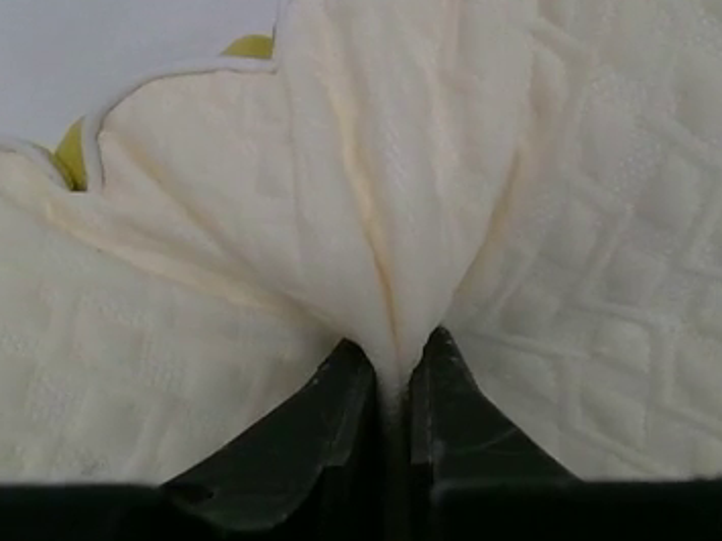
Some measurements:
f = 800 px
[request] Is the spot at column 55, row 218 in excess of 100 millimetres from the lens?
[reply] Yes
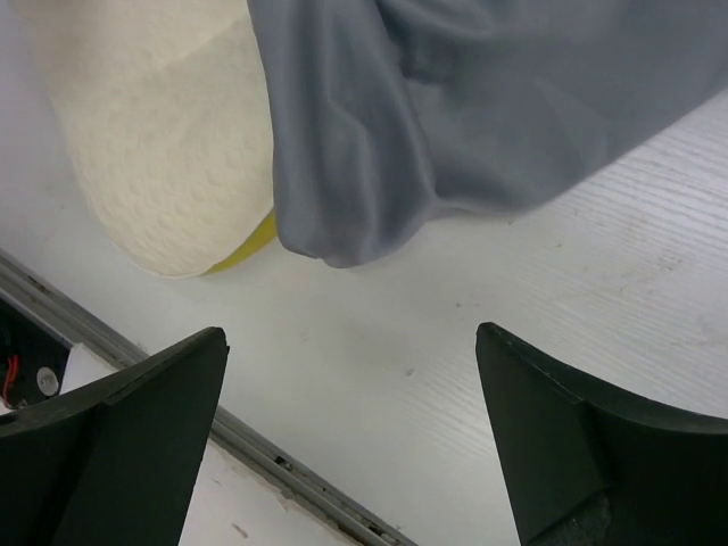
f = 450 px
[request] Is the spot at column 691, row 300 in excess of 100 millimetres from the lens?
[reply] Yes
